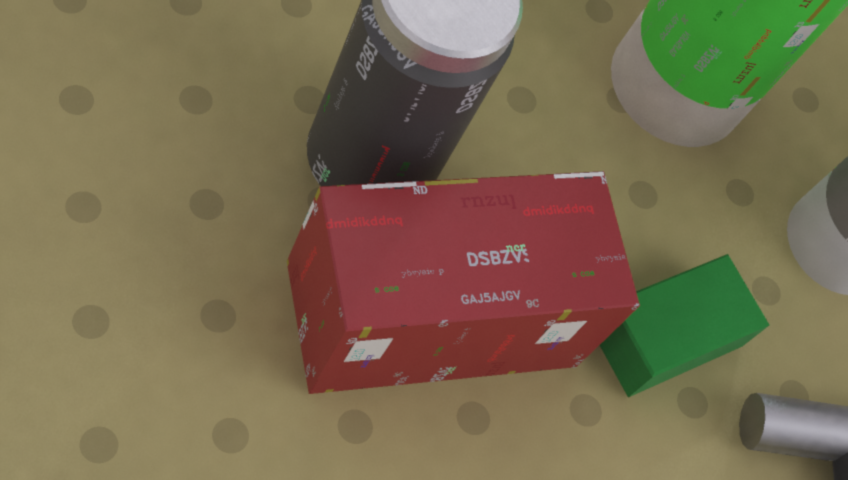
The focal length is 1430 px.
Now find how far the box located at (x=456, y=279) is from the block located at (x=683, y=325). No need to be exact. Reply in plain English. -> About 5 inches, straight-line.
Pixel (x=481, y=364) — depth? No need to be exact. Reply in plain English. -> It's 25 inches away.
Depth reading at the box located at (x=456, y=279)? No need to be exact. Reply in plain English. -> 23 inches, roughly.
Estimate how far from the lens pixel (x=310, y=195) is. No need to be exact. Reply in plain English. -> About 27 inches from the camera.
